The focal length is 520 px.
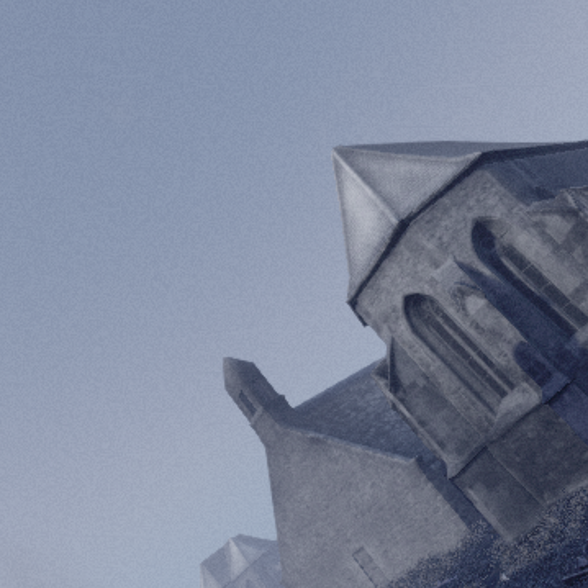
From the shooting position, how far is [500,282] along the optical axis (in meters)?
11.9

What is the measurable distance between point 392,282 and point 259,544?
71669 millimetres

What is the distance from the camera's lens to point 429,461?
1904 cm

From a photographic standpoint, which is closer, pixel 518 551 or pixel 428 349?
pixel 518 551

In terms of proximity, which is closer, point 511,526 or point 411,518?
point 511,526

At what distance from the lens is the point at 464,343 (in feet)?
42.4

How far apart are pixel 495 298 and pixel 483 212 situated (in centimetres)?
228

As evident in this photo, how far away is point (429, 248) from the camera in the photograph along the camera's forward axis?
12.6 meters

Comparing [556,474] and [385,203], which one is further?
[385,203]

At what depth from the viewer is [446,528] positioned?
18104mm

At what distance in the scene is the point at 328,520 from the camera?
2372cm

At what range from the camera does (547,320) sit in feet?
38.5

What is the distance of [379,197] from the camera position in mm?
14309

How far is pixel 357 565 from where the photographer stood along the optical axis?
23.0 metres

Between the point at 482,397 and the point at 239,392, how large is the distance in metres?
15.7

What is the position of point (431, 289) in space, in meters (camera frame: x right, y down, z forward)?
(3.51, -0.12, 12.77)

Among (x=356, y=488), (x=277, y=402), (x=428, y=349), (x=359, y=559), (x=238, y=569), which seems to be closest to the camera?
(x=428, y=349)

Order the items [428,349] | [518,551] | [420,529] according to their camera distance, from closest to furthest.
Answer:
[518,551], [428,349], [420,529]

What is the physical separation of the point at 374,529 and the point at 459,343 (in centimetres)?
1209

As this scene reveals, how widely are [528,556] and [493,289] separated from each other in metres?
5.75

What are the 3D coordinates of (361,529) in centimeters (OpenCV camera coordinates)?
(303, 1020, 2215)

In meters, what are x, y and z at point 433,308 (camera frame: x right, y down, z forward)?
(3.73, 0.39, 13.37)

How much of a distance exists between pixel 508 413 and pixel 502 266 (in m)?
3.63
